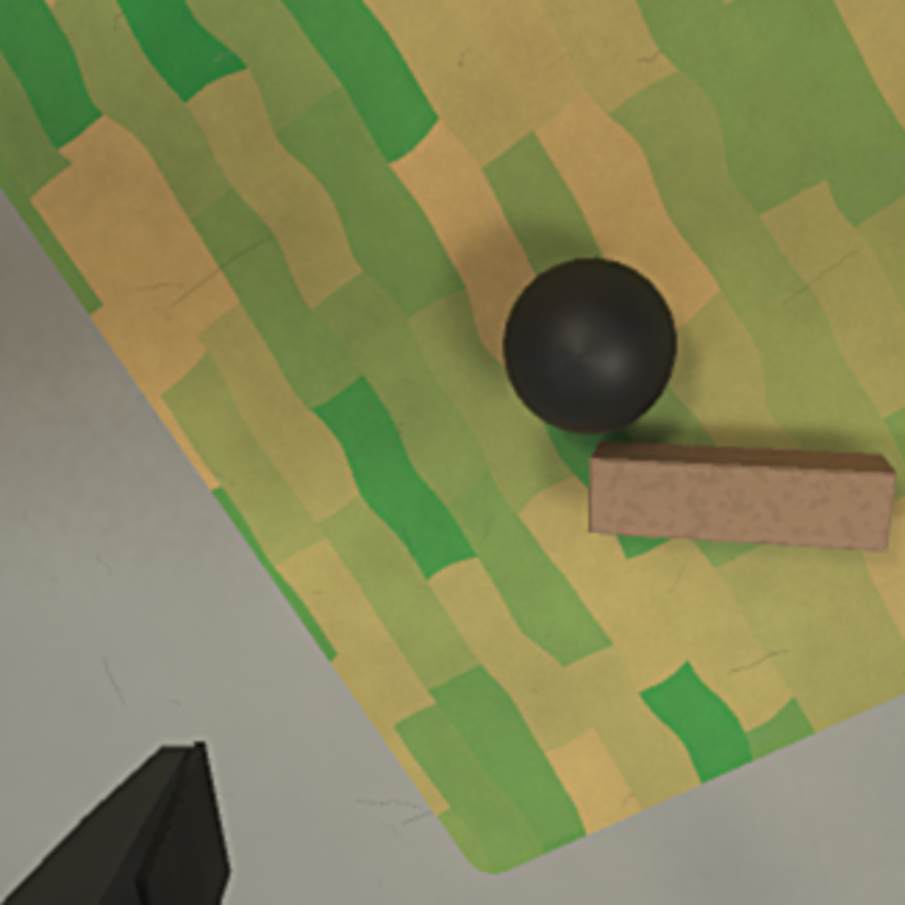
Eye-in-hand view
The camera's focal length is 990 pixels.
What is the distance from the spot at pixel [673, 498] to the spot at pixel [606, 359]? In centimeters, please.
4.4
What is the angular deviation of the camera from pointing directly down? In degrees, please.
19
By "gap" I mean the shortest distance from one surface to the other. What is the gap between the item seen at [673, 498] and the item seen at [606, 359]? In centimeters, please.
0.6
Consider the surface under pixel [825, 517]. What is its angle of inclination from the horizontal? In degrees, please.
0
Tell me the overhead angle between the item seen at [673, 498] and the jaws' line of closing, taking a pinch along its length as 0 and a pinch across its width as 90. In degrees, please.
2
